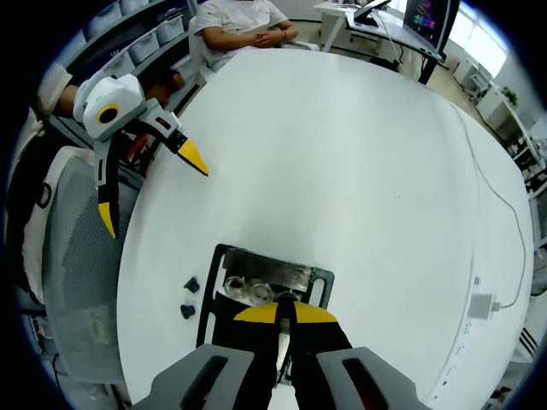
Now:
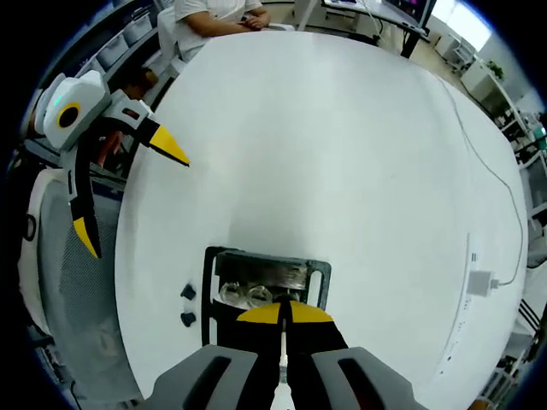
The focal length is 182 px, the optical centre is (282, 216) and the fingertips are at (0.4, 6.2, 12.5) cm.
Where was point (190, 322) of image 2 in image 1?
[189, 315]
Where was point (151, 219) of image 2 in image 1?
[163, 214]
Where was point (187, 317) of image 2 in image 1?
[187, 309]
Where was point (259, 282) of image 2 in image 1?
[264, 279]
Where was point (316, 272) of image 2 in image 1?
[319, 279]
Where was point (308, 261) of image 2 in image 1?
[313, 268]
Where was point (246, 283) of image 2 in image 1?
[251, 279]
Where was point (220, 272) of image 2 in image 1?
[228, 265]
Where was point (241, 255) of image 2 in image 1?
[250, 253]
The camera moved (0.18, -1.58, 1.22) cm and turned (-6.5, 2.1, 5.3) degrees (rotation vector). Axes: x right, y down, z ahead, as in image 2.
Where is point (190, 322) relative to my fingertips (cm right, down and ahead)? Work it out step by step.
Same point in image 1: (189, 315)
Lens distortion: large, but it mostly cancels out here
With the camera's turn undone = (189, 315) rotated by (6.5, -2.1, -5.3) degrees = (194, 299)
Parallax in y = 299 − 322 = -23 px
Pixels from centre = 299 − 216 = 83 px
Depth = (focal length × move down − pixels from centre × move ahead) ÷ parallax = (182 × (-1.58) − 83 × 1.22) ÷ (-23) = (-287.56 − 101.26) ÷ (-23) = -388.82 ÷ (-23) = 16.9 cm
Right of the camera ≈ -10.9 cm
Down from the camera ≈ 12.6 cm
Offset = (right, down, depth) − fingertips = (-10.9, 12.6, 16.9) − (0.4, 6.2, 12.5) = (-11.3, 6.4, 4.4) cm
Would the fingertips close on that exact spot? no
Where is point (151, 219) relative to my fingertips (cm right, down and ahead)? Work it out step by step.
Same point in image 1: (163, 214)
Lens distortion: large, but it mostly cancels out here
With the camera's turn undone = (163, 214) rotated by (6.5, -2.1, -5.3) degrees = (152, 205)
Parallax in y = 205 − 219 = -14 px
Pixels from centre = 205 − 216 = -11 px
Depth = (focal length × move down − pixels from centre × move ahead) ÷ parallax = (182 × (-1.58) − (-11) × 1.22) ÷ (-14) = (-287.56 − (-13.42)) ÷ (-14) = -274.14 ÷ (-14) = 19.6 cm
Right of the camera ≈ -17.3 cm
Down from the camera ≈ 0.5 cm
Offset = (right, down, depth) − fingertips = (-17.3, 0.5, 19.6) − (0.4, 6.2, 12.5) = (-17.7, -5.7, 7.1) cm
Would the fingertips close on that exact spot? no
